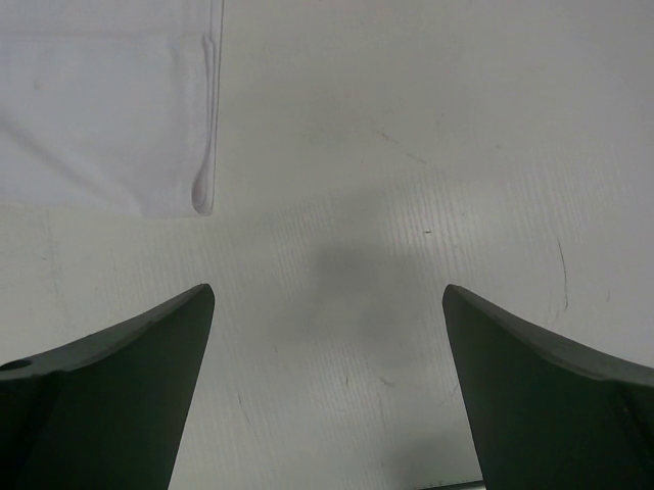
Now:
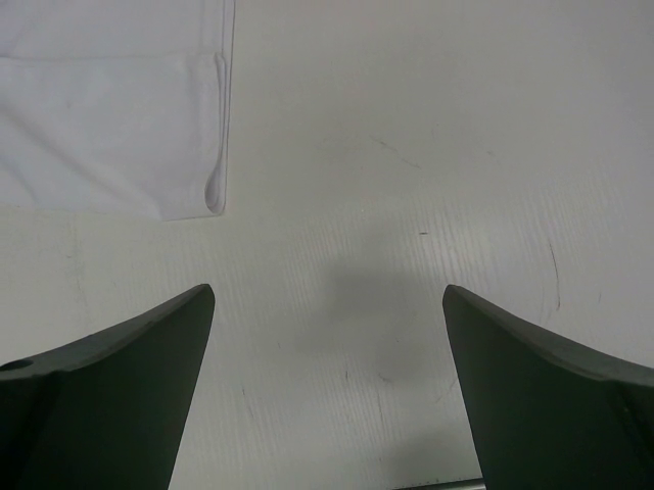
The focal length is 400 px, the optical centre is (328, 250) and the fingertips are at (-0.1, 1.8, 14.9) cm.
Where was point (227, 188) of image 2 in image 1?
[215, 183]
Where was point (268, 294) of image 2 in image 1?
[263, 297]
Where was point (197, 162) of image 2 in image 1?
[183, 157]
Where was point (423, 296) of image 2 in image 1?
[426, 297]
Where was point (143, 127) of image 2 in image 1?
[123, 116]
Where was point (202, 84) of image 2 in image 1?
[188, 69]
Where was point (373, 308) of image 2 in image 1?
[374, 310]
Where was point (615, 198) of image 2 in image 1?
[626, 193]
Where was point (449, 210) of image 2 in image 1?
[454, 207]
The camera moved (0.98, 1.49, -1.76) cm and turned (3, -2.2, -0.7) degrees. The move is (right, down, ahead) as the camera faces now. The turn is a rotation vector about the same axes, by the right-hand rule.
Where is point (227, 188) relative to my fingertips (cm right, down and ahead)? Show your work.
In image 1: (215, 183)
Lens distortion: small
Without the rotation = (215, 183) rotated by (-3, 2.2, 0.7) degrees = (233, 204)
Parallax in y = 204 - 188 = 16 px
Pixels from centre = 204 - 250 = -46 px
Depth = (focal length * move down - pixels from centre * move ahead) / parallax = (400 * 1.49 - (-46) * (-1.76)) / 16 = (596 - 80.96) / 16 = 515.04 / 16 = 32.2 cm
Right of the camera = (x - centre x) * depth / focal length = (227 - 328) * 32.2 / 400 = -8.1 cm
Down from the camera = (y - centre y) * depth / focal length = (188 - 250) * 32.2 / 400 = -5.0 cm
From the fingertips = (right, down, depth) - fingertips = (-8.1, -5.0, 32.2) - (-0.1, 1.8, 14.9) = (-8.0, -6.8, 17.3) cm
Between the fingers? no
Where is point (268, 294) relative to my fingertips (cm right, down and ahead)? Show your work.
In image 1: (263, 297)
Lens distortion: small
Without the rotation = (263, 297) rotated by (-3, 2.2, 0.7) degrees = (278, 317)
Parallax in y = 317 - 294 = 23 px
Pixels from centre = 317 - 250 = 67 px
Depth = (focal length * move down - pixels from centre * move ahead) / parallax = (400 * 1.49 - 67 * (-1.76)) / 23 = (596 - (-117.92)) / 23 = 713.92 / 23 = 31.0 cm
Right of the camera = (x - centre x) * depth / focal length = (268 - 328) * 31.0 / 400 = -4.7 cm
Down from the camera = (y - centre y) * depth / focal length = (294 - 250) * 31.0 / 400 = 3.4 cm
From the fingertips = (right, down, depth) - fingertips = (-4.7, 3.4, 31.0) - (-0.1, 1.8, 14.9) = (-4.6, 1.6, 16.1) cm
Between the fingers? no
